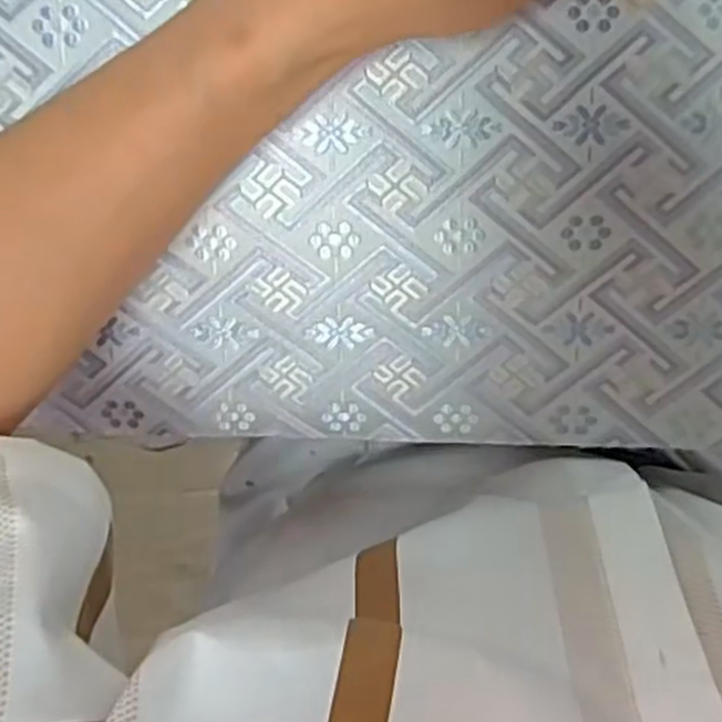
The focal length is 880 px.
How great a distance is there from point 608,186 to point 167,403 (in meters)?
0.21

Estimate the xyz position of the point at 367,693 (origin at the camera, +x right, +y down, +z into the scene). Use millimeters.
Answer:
(3, 98, 272)

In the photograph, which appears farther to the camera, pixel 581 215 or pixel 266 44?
pixel 581 215

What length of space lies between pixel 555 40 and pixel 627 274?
0.10m

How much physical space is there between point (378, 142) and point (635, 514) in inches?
6.91

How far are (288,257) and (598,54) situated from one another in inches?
5.78

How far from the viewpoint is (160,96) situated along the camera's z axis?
0.28 meters

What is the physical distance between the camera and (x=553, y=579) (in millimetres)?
334

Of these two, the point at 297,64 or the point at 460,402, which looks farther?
the point at 460,402

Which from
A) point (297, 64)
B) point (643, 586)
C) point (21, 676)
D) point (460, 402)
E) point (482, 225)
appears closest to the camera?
point (21, 676)

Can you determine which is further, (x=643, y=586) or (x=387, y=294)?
(x=387, y=294)

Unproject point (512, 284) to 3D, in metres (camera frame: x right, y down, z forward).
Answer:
(0.063, -0.032, 0.360)

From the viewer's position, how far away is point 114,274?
0.31 meters

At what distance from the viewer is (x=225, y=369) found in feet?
1.30

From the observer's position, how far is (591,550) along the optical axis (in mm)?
336

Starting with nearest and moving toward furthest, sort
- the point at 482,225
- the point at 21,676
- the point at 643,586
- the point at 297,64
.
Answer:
the point at 21,676 < the point at 297,64 < the point at 643,586 < the point at 482,225

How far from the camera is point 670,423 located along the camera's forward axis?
37.5cm

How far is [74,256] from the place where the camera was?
29.5 centimetres

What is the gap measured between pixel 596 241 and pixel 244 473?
0.26 meters

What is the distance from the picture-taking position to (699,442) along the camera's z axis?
0.38m

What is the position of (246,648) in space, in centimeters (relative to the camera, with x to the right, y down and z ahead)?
(-3.3, 8.5, 27.5)

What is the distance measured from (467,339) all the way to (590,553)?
10.0 cm

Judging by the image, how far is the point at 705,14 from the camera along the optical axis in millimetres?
323
